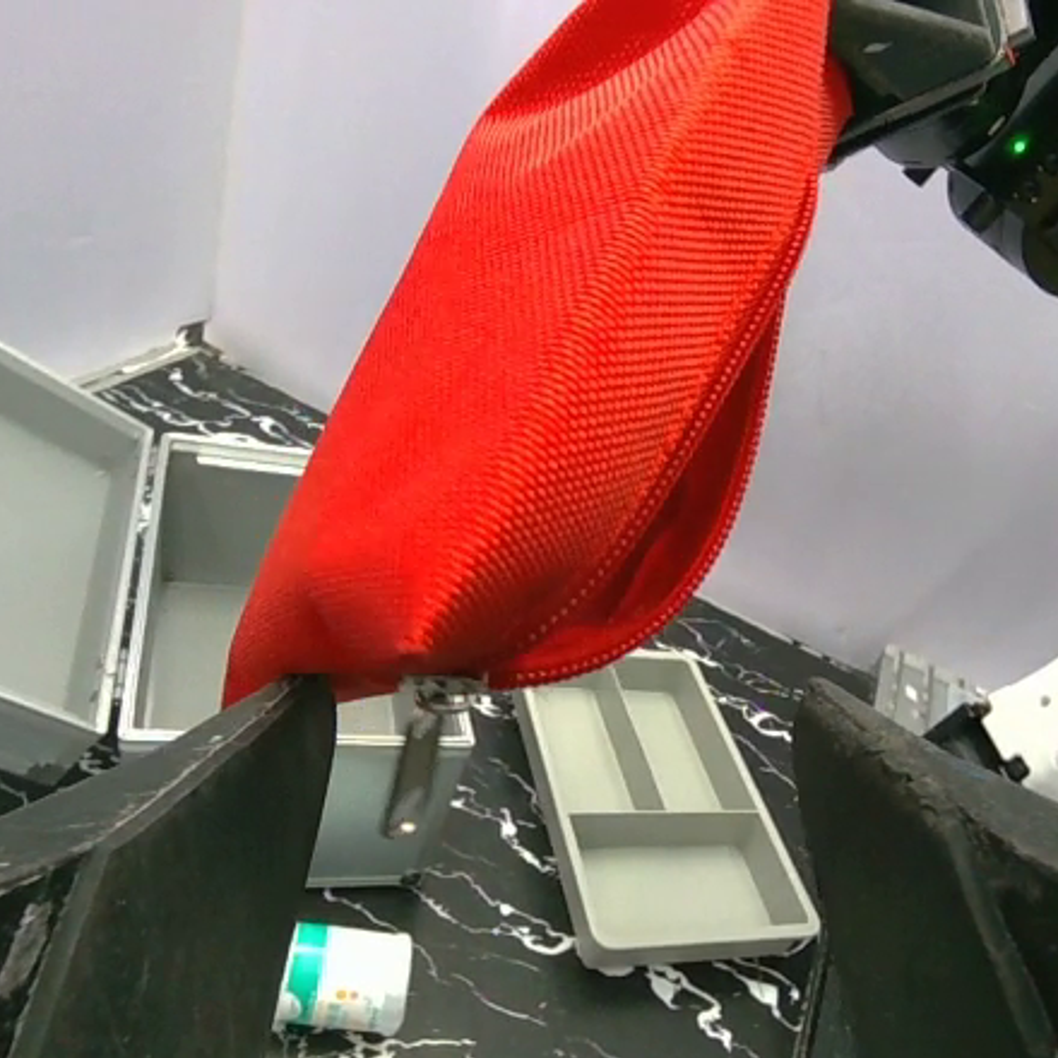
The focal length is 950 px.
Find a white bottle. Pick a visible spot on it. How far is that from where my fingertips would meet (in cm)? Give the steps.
Where the fingertips would meet: at (557, 703), depth ≈ 14.9 cm
White bottle: at (349, 975), depth ≈ 42.4 cm
Ahead = object depth − fingertip depth = 42.4 − 14.9 = 27.5 cm
Right of the fingertips ≈ -9.7 cm
Down from the fingertips ≈ 15.8 cm
Straight-line distance = √(ahead² + right² + down²) = √(27.5² + (-9.7)² + 15.8²) = 33.2 cm
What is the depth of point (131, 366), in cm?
85.6
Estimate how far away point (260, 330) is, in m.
0.947
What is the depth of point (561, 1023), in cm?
48.2
